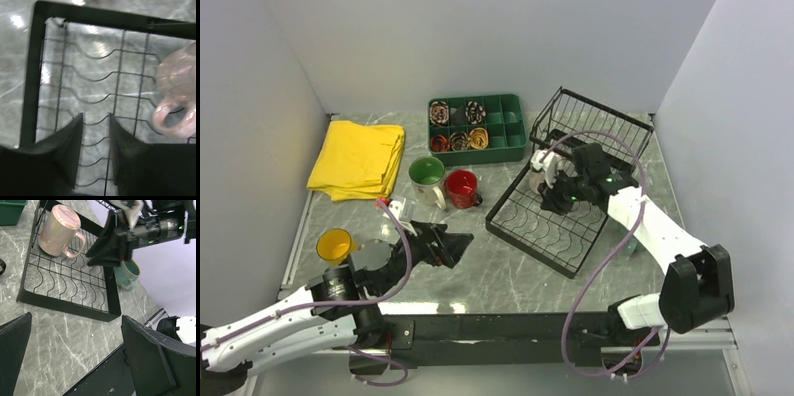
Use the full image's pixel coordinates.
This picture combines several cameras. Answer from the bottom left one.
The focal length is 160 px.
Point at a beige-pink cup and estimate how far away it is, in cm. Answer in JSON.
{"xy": [60, 230], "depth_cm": 42.9}
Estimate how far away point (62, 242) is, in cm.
46.0
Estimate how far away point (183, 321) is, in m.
0.436
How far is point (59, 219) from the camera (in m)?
0.410
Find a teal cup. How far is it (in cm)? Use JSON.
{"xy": [128, 273], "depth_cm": 57.8}
